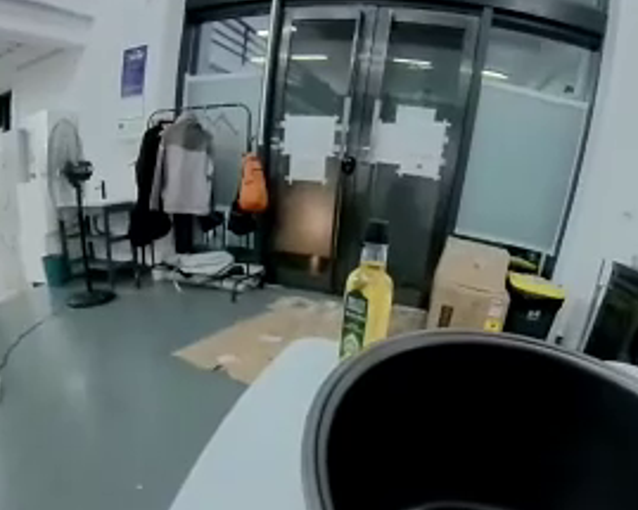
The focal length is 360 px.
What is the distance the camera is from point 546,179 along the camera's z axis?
2.58 meters

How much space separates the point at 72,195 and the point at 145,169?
0.78 metres

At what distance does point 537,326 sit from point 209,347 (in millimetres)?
2190

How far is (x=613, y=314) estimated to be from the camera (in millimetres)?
1768

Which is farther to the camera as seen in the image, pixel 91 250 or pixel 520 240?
pixel 91 250

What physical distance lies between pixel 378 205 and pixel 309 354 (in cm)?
261.1

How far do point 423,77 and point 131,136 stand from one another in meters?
2.52

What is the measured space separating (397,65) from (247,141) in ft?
4.25

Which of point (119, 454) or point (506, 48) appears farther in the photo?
point (506, 48)

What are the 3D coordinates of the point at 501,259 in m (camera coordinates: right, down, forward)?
(1.310, -0.020, 2.424)

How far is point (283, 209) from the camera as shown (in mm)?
3288

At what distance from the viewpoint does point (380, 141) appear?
294.7 centimetres

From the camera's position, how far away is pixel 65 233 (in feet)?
10.72

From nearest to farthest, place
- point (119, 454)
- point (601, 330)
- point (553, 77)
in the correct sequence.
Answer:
point (119, 454)
point (601, 330)
point (553, 77)

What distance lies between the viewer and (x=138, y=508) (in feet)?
3.09

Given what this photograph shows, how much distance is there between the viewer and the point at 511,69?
2.57 meters

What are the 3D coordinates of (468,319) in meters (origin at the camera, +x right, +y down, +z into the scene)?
(0.927, 0.368, 2.078)

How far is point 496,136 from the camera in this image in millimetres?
2670

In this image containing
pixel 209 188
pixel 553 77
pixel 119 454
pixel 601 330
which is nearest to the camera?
pixel 119 454

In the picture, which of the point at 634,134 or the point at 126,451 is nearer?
the point at 126,451

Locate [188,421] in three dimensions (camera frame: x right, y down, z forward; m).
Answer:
(-0.589, 0.682, 1.412)

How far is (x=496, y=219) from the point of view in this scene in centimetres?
275.5

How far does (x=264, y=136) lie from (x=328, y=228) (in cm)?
96.4
